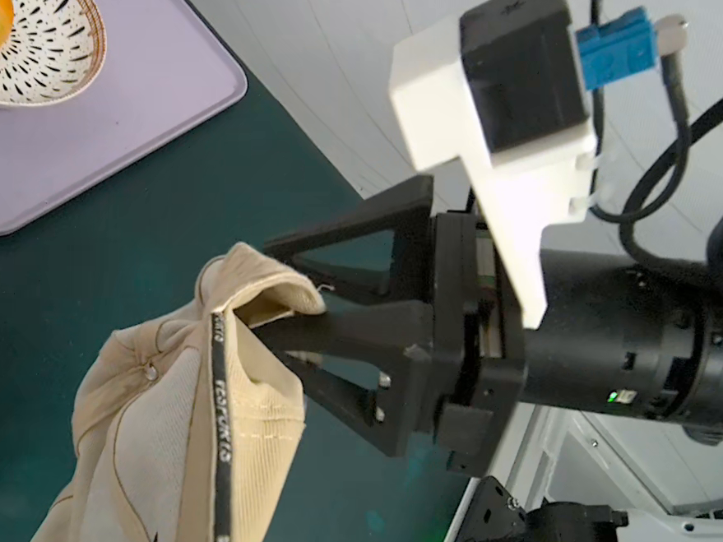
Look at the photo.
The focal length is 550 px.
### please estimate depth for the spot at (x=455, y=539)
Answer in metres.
0.556 metres.

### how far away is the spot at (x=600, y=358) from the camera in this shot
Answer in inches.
8.7 inches.

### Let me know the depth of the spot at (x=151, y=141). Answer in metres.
0.533 metres.

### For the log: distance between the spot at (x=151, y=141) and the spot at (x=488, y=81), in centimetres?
44.6 centimetres.

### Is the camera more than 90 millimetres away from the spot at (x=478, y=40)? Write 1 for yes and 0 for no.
1

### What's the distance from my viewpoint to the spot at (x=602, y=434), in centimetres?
79.9 centimetres.

